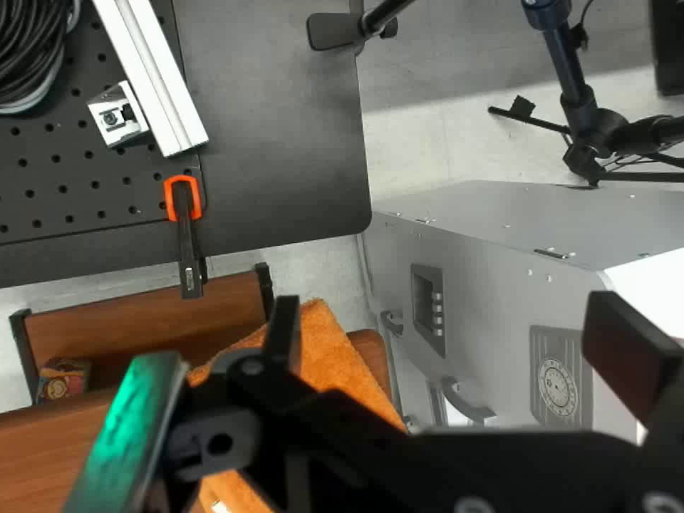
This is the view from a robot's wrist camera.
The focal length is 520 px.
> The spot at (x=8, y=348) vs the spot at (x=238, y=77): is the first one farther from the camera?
Yes.
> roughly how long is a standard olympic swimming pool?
An Olympic swimming pool is 50 metres long.
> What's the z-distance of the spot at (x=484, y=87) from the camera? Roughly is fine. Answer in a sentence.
From the viewpoint of this photo, the spot at (x=484, y=87) is 1267 millimetres away.
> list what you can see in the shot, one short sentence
There's a black table with a perforated board, coiled cable, a metal profile, an orange and black clamp, an orange cloth, wooden furniture, a big grey cabinet, black stands and the gripper.
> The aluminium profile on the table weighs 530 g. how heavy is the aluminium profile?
The aluminium profile weighs 530 g.
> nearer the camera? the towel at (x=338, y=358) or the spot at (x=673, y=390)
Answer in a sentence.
Out of the towel at (x=338, y=358) and the spot at (x=673, y=390), closest to the camera is the spot at (x=673, y=390).
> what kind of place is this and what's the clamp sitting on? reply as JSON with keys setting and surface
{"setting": "workshop or lab", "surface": "black tabletop with a perforated board"}
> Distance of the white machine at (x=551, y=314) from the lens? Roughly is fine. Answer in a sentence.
Along the camera's viewing axis, the white machine at (x=551, y=314) is 493 millimetres out.
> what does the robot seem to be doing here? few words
Unclear, gripper open and holding nothing
